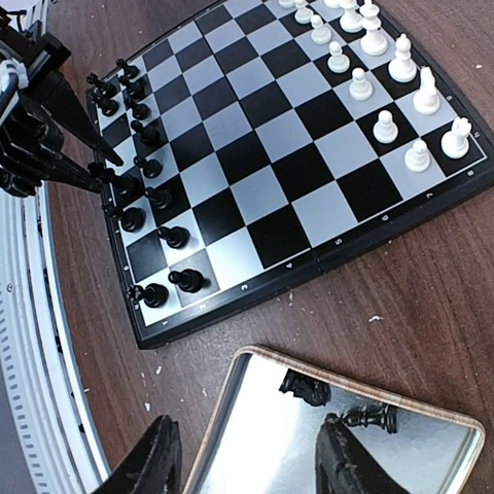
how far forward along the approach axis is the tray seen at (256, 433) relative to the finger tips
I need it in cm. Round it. 8
